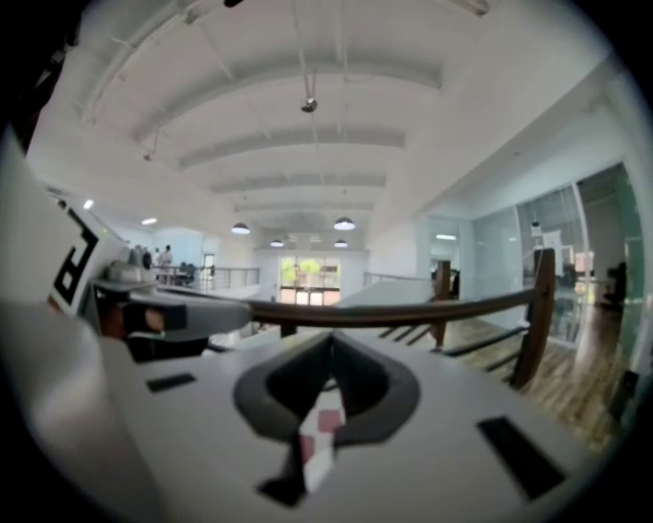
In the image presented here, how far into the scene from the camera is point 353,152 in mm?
3187

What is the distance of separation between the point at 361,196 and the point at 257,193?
3.689m

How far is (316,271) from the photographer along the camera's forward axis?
7002 millimetres

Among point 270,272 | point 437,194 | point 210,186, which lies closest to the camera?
point 437,194

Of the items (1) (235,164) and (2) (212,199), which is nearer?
(1) (235,164)

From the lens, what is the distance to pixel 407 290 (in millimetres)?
2036

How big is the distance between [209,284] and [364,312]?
7.305 meters

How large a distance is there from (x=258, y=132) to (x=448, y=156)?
356.3 centimetres

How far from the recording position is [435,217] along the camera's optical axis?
3.117 metres

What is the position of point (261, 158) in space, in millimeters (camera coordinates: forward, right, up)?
(3428, -1756, 2636)

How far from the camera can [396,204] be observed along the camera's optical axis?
351.3 cm

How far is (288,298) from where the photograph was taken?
23.126 feet

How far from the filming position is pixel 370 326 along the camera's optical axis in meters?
0.514

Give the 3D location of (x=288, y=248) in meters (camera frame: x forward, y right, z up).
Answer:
(6.680, -1.795, 0.468)

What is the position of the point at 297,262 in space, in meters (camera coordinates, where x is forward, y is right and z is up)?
(7.034, -1.449, -0.128)

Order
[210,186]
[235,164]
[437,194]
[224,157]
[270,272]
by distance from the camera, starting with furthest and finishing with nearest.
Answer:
1. [270,272]
2. [210,186]
3. [235,164]
4. [224,157]
5. [437,194]

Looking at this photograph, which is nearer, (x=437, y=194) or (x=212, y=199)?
(x=437, y=194)

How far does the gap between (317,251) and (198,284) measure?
5536 millimetres

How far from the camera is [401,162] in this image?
2.995 metres

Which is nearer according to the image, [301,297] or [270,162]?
[270,162]

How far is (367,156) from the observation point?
3.282 m

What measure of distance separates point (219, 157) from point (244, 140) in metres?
0.835

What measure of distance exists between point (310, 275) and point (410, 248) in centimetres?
474.8
